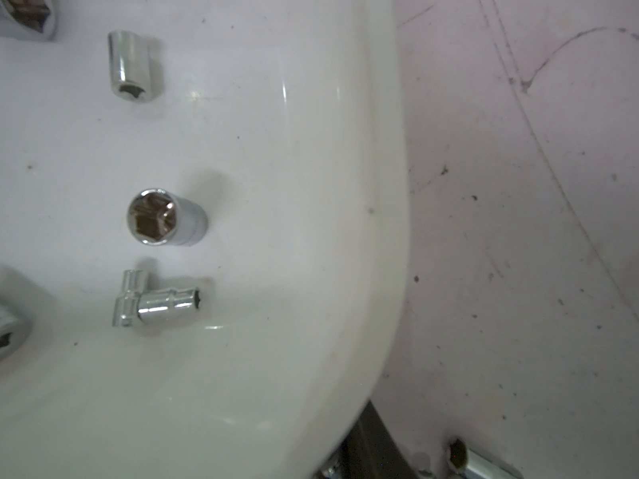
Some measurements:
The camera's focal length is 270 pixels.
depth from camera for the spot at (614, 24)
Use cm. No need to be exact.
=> Roughly 13 cm.
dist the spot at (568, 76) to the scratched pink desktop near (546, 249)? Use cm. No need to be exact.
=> Roughly 7 cm.
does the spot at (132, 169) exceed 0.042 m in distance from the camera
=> Yes.
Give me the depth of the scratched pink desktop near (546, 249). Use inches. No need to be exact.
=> Roughly 5 in.
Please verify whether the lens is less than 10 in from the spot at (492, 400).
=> Yes.
